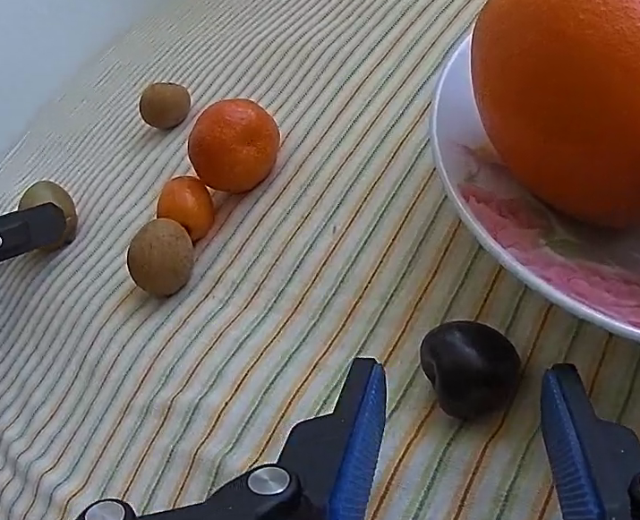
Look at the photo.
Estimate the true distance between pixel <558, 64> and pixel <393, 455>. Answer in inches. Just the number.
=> 3.9
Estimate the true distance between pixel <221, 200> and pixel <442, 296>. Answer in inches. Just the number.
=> 4.3
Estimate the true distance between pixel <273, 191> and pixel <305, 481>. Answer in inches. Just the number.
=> 5.8
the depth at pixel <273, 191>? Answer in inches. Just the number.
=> 8.4
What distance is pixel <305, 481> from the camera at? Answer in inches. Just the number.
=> 3.2
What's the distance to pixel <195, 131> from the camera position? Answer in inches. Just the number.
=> 8.2
